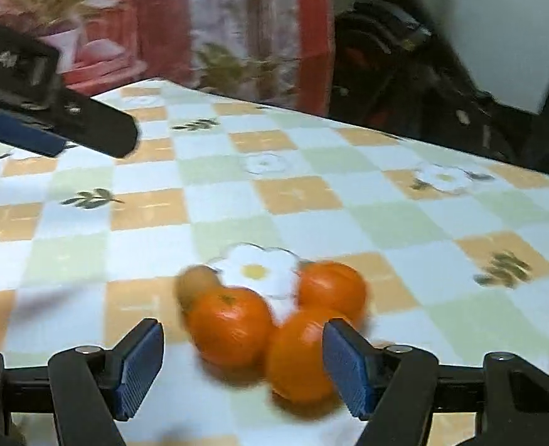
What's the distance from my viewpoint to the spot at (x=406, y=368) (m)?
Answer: around 0.087 meters
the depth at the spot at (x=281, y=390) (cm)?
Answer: around 16.9 centimeters
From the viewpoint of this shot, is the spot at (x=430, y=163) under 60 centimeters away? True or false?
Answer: true
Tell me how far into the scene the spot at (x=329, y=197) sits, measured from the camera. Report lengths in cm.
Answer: around 32.3 centimeters
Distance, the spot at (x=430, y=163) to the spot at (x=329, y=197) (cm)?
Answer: around 12.1 centimeters
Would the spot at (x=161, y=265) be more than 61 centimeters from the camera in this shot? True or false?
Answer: false
